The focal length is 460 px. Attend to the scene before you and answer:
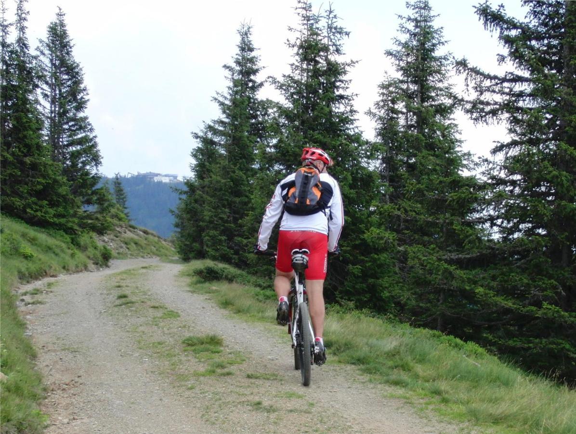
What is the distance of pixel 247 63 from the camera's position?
97.0 ft

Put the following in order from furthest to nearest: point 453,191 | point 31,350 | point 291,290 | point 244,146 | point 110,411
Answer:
1. point 244,146
2. point 453,191
3. point 31,350
4. point 291,290
5. point 110,411

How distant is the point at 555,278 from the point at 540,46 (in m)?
6.22

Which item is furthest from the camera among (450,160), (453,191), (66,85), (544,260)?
(66,85)

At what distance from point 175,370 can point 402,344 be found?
288 cm

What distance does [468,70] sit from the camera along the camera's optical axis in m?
12.7

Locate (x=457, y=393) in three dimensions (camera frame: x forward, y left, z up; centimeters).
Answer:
(443, -164, -170)

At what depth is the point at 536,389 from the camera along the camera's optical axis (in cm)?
470

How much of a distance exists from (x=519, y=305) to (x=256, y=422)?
8.79 metres

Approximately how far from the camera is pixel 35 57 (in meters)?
25.3

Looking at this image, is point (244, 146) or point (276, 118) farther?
point (244, 146)

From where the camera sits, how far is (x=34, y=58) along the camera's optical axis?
25.0 metres

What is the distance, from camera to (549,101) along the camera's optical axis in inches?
444

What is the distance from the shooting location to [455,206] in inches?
480

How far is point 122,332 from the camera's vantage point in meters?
7.27

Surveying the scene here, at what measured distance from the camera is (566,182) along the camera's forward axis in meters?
10.1

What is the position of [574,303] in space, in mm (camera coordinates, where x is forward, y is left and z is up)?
(10562, -6585, -1977)

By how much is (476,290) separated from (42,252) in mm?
16031

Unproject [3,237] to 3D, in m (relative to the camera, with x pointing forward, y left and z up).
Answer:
(15.82, 9.80, -0.72)

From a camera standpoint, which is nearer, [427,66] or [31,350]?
[31,350]

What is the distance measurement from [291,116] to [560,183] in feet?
26.2

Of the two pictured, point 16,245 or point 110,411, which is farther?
point 16,245

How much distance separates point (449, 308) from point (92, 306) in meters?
9.13
